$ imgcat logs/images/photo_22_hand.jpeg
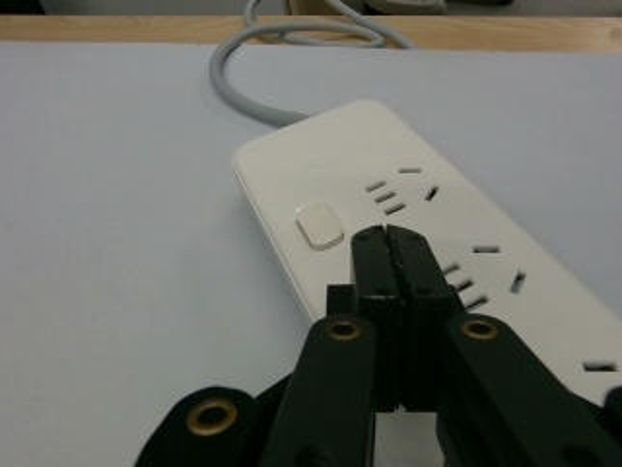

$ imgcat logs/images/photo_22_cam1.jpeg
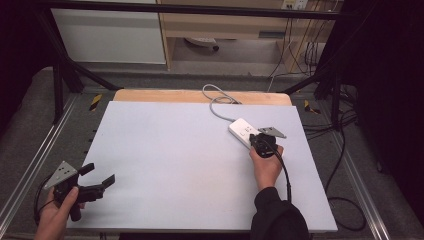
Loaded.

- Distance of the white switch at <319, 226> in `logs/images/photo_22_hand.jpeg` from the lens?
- Around 136 mm.
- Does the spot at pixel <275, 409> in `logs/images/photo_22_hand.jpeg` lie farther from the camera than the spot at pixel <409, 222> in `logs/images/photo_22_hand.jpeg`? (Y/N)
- N.
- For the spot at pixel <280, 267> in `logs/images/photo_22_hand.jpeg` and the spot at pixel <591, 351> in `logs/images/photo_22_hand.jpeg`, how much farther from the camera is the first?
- About 41 mm further away.
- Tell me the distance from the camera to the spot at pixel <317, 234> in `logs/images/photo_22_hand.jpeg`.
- The depth is 134 mm.
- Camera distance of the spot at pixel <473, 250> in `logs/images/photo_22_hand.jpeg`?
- 123 mm.
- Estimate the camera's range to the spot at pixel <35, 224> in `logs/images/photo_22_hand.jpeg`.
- 207 mm or so.
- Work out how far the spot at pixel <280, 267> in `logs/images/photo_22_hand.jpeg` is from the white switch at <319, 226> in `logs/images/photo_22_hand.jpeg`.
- My estimate is 18 mm.
